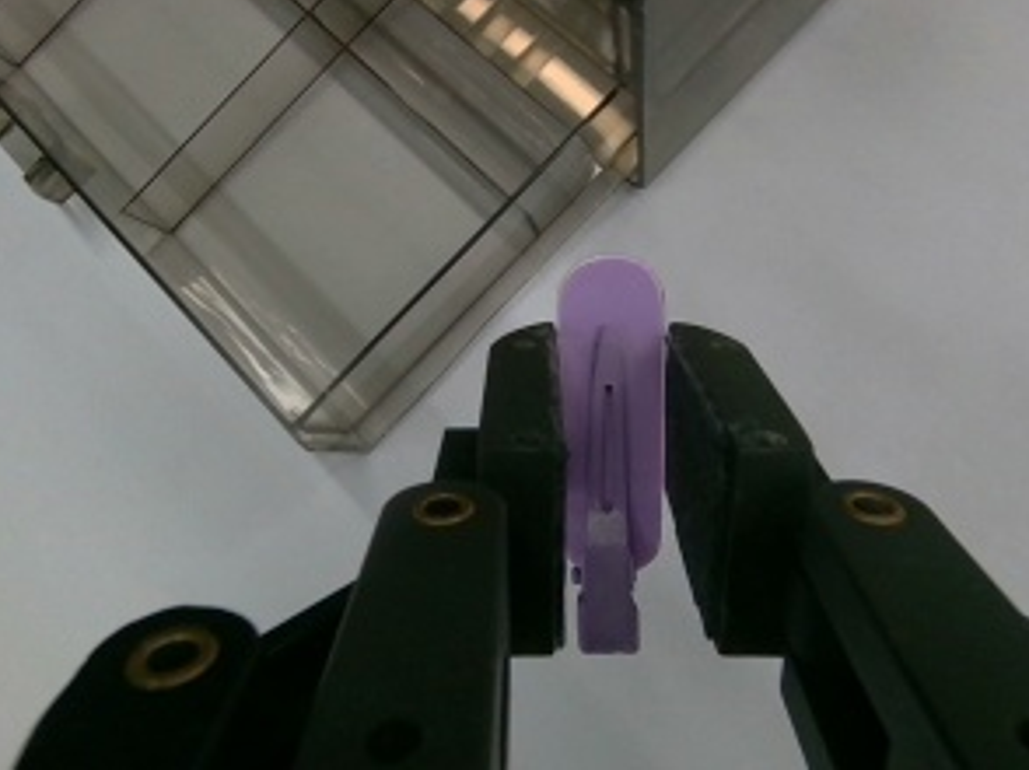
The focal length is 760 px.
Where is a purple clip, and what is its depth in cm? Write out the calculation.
Position in the image: (610, 313)
Edge pixels: (610, 260), (610, 652)
Apparent span = 652 − 260 = 392 px
Physical span ≈ 4.5 cm
Distance = focal length × physical span / apparent span = 760 × 4.5 / 392 = 8.7 cm
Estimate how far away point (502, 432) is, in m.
0.077
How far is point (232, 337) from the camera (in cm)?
18.6
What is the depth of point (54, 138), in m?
0.186
